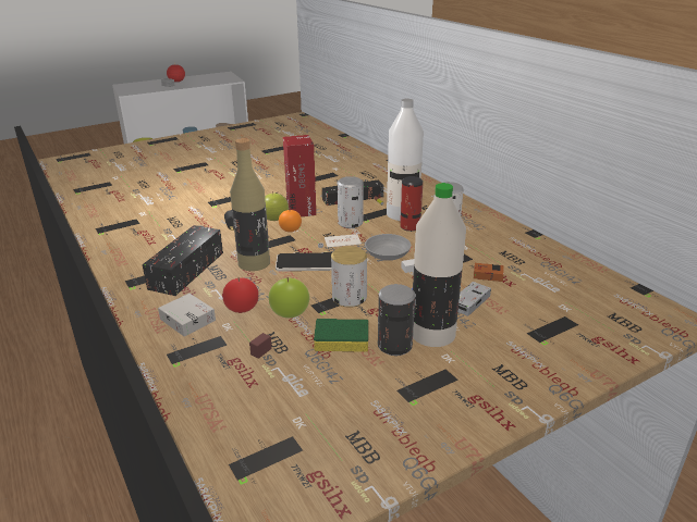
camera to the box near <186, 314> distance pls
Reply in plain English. The depth of the box near <186, 314> is 1.21 m.
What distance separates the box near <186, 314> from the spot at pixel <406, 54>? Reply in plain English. As the crow flies, the box near <186, 314> to the spot at pixel <406, 54> is 1.08 m.
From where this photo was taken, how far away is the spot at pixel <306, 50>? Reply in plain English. The z-distance from the camera to the spot at pixel <306, 50> is 2.36 m.
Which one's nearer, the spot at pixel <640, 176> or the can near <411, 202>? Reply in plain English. For the spot at pixel <640, 176> versus the can near <411, 202>, closer to the camera is the spot at pixel <640, 176>.
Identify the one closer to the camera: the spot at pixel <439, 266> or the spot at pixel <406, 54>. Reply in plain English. In the depth comparison of the spot at pixel <439, 266> and the spot at pixel <406, 54>, the closer one is the spot at pixel <439, 266>.
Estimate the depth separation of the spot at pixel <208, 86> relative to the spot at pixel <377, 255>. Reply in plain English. The depth gap between the spot at pixel <377, 255> and the farther spot at pixel <208, 86> is 1.29 m.
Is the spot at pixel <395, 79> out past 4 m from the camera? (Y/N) N
